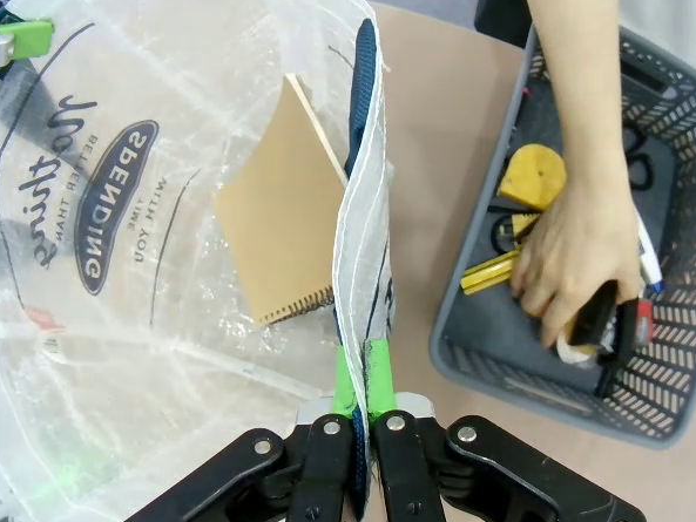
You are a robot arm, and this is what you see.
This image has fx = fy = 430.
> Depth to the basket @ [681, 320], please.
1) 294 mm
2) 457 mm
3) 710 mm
1
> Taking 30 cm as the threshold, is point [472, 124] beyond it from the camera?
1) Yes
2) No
1
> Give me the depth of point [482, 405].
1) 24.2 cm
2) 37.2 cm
2
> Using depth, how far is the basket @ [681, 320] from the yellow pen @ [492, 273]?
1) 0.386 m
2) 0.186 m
2
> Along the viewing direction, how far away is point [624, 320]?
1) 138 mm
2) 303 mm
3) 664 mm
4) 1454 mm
2
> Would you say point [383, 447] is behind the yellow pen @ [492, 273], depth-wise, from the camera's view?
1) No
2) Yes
1
